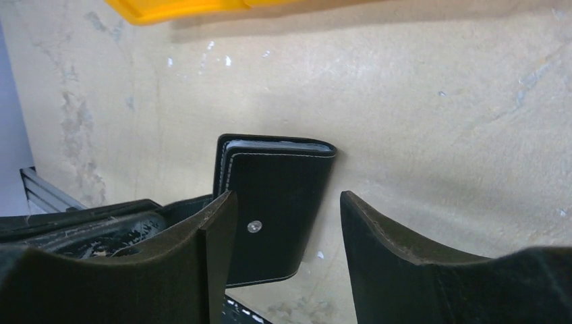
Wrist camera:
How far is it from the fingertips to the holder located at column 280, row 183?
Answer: 33mm away.
